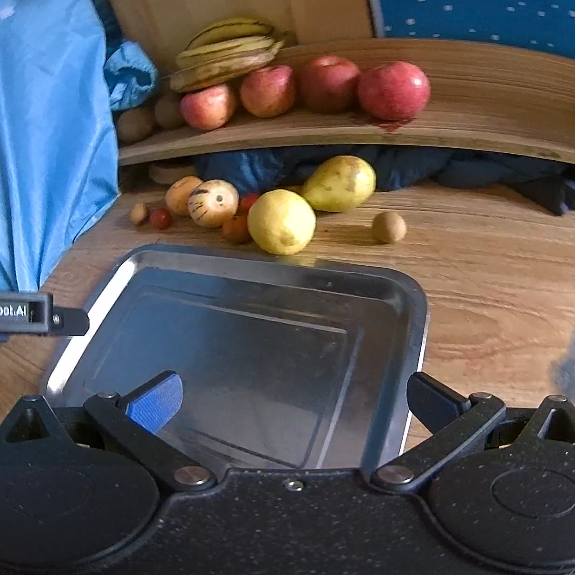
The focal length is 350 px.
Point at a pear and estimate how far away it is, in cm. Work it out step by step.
Position in the image: (340, 183)
Opposite edges: (319, 164), (359, 205)
Span in the image = sqrt((359 - 319)^2 + (205 - 164)^2) = 57 px
Actual span ≈ 5.1 cm
Distance from the camera = focal length * actual span / span in the image = 350 * 5.1 / 57 = 31.3 cm
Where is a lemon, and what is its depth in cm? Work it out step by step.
Position in the image: (282, 220)
Opposite edges: (257, 199), (305, 246)
Span in the image = sqrt((305 - 257)^2 + (246 - 199)^2) = 67 px
Actual span ≈ 5.6 cm
Distance from the camera = focal length * actual span / span in the image = 350 * 5.6 / 67 = 29.3 cm
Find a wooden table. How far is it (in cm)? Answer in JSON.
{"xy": [522, 268], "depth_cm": 23.5}
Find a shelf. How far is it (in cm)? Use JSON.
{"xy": [522, 125], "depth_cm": 25.2}
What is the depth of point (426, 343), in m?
0.220
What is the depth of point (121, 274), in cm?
32.9
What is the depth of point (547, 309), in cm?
20.8
